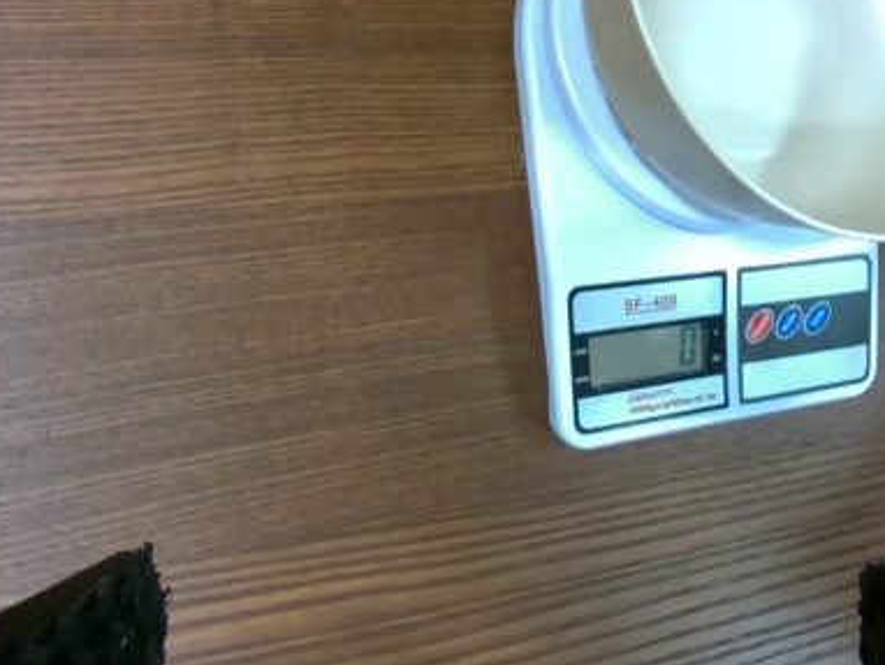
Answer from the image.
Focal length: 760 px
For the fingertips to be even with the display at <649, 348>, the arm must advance 7.2 in.
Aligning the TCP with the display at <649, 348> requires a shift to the right.
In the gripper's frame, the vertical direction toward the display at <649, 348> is down.
